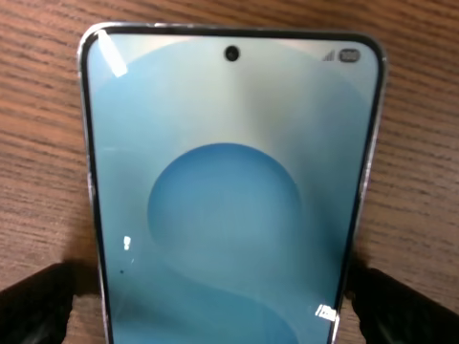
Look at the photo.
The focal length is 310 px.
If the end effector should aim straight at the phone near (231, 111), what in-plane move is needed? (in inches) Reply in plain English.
Go 0.2 in right and 2.1 in up.
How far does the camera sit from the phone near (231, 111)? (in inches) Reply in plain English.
Estimated at 3.0 in.
